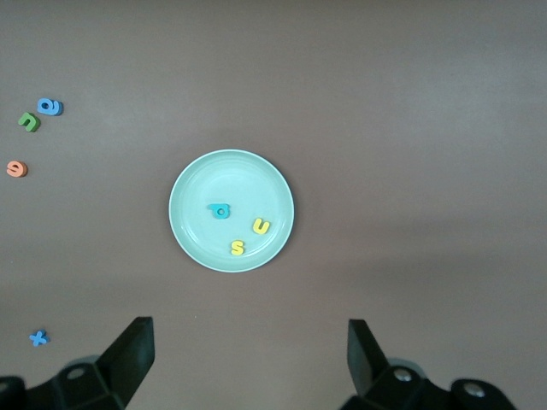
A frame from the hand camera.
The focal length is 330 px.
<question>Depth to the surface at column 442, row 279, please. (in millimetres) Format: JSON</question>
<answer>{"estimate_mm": 575}</answer>
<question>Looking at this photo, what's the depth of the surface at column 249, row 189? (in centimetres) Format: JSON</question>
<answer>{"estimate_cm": 54.3}</answer>
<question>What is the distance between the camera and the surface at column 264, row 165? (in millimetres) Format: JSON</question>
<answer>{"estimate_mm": 523}</answer>
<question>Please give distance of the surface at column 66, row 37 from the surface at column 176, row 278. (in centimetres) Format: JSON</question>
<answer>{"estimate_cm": 42.4}</answer>
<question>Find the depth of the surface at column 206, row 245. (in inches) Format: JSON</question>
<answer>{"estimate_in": 21.8}</answer>
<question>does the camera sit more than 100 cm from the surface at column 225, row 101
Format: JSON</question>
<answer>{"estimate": false}</answer>
